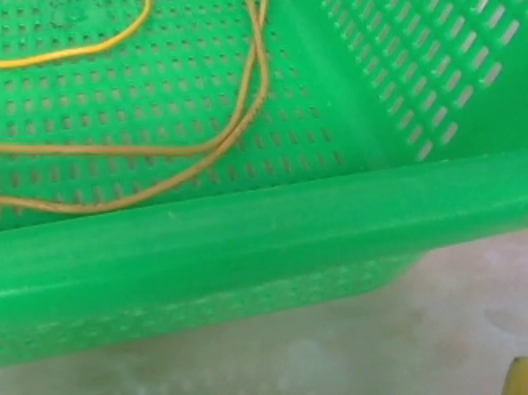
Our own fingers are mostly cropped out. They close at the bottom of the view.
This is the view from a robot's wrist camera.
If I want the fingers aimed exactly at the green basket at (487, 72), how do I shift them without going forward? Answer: Right 85 millimetres, up 15 millimetres.
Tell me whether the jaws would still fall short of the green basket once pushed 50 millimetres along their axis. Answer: Yep.
